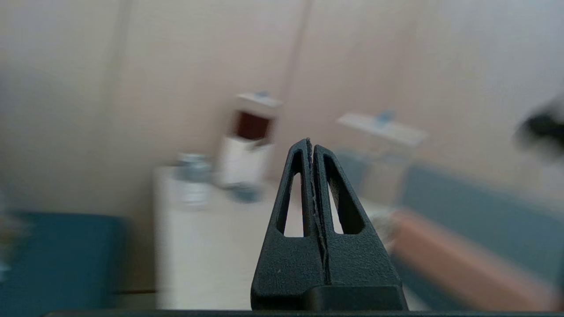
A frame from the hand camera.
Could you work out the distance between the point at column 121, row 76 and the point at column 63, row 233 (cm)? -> 75.2 cm
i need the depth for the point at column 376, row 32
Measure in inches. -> 67.2 in
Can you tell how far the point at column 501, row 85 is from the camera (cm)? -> 132.2 cm
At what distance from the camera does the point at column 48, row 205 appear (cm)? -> 136.1 cm
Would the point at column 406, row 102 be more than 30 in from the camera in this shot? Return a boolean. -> true
